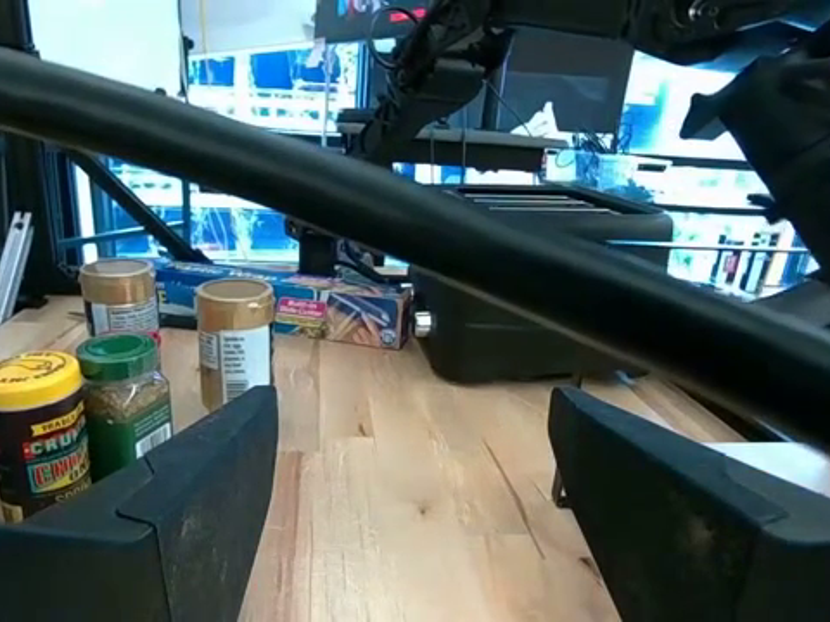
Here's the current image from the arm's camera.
(1) From the camera's view, is it false that the yellow-lidded spice jar located at column 30, row 386 is to the left of the gripper?
Solution: no
(2) Which way should the gripper drift, left or right, to steer clear of the yellow-lidded spice jar located at column 30, row 386?
Solution: right
